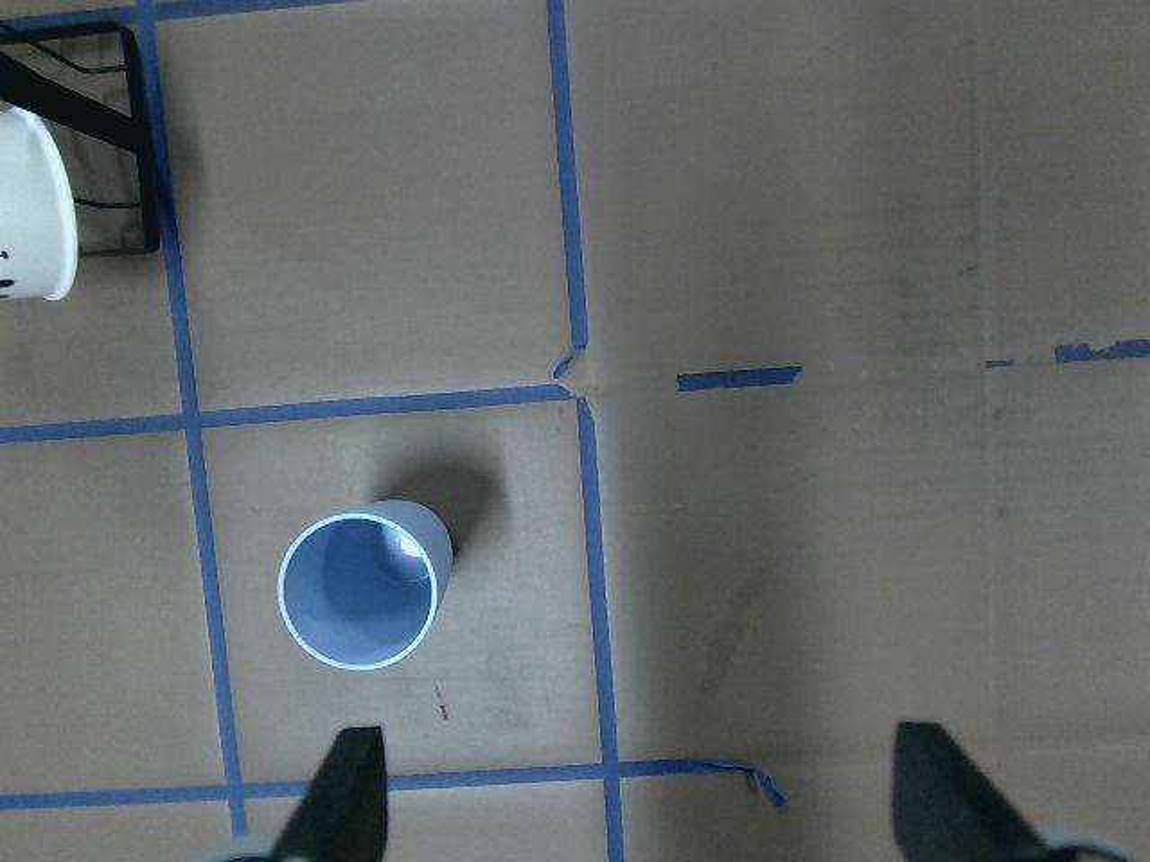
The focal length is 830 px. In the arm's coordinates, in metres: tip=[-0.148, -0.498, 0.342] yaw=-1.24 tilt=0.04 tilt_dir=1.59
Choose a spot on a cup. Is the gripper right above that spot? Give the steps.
Cup: at (365, 573)
Where the gripper would land: (620, 475)
Error right in the image: about -0.153 m
Error up in the image: about -0.057 m
Image right, in the arm's axes = (cos(yaw), sin(yaw)) = (cos(-1.24), sin(-1.24)) = (0.325, -0.946)
Image up, in the arm's axes = (-sin(yaw), cos(yaw)) = (0.946, 0.325)
Move = error right * image right + error up * image up = -0.153 * (0.325, -0.946) + (-0.057) * (0.946, 0.325) = (-0.104, 0.126) m
Goal = tip + move = (-0.148, -0.498) + (-0.104, 0.126) = (-0.252, -0.372) m
Distance to move = sqrt((-0.104)^2 + 0.126^2) = 0.163 m
Lined up (within 0.02 m)? 0.163 >= 0.02, so no
